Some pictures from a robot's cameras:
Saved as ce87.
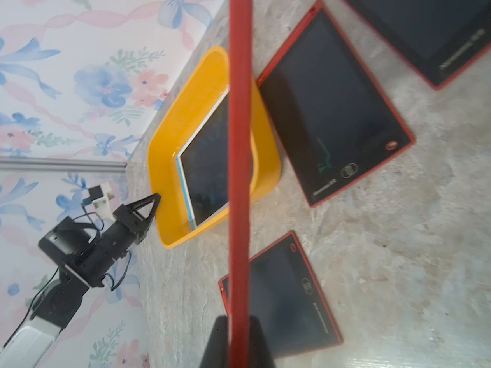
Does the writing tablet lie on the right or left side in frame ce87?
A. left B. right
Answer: B.
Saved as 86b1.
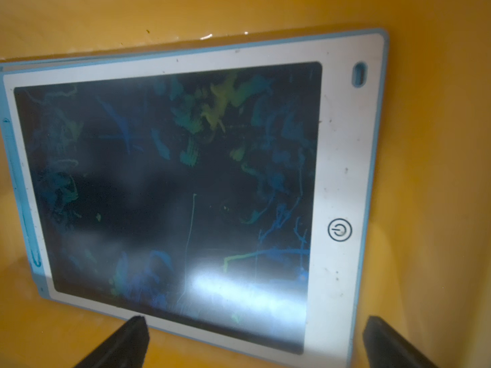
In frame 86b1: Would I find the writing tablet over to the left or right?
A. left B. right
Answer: A.
